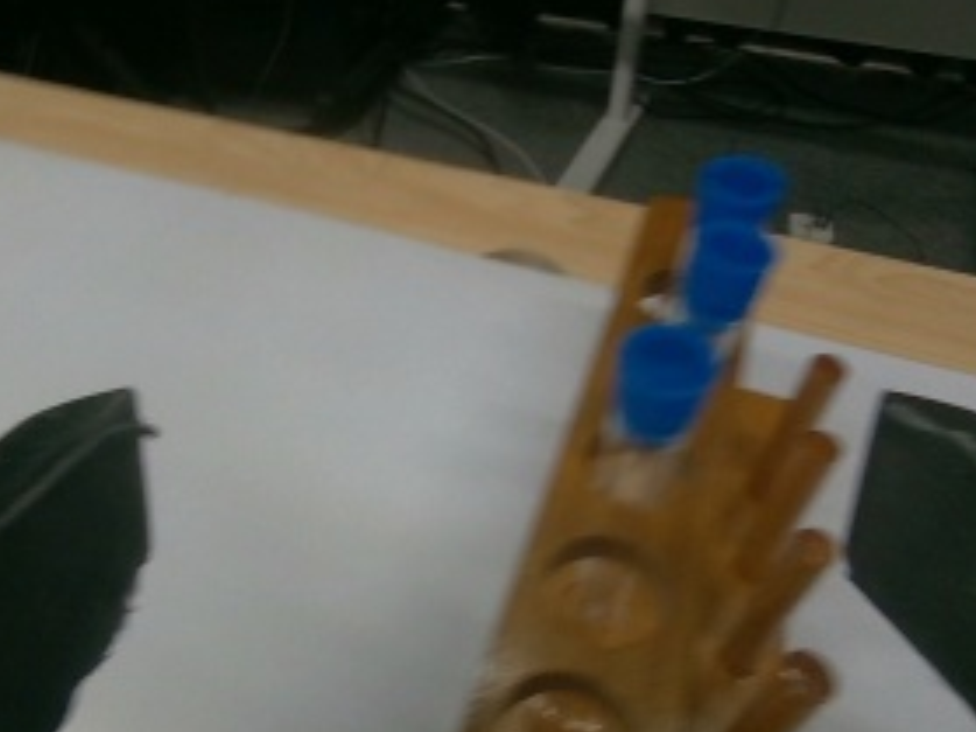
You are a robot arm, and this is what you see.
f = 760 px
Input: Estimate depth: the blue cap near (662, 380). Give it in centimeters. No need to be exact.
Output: Around 13 centimeters.
